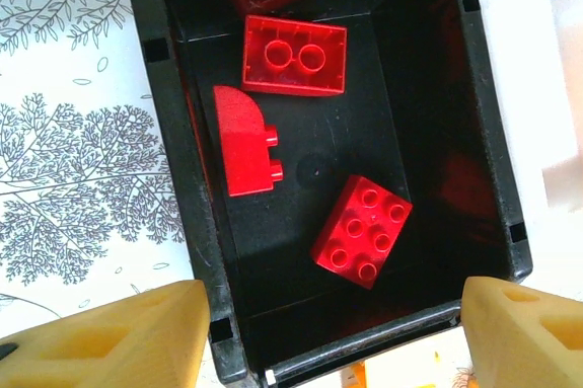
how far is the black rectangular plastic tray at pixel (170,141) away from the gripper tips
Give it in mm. 69 mm
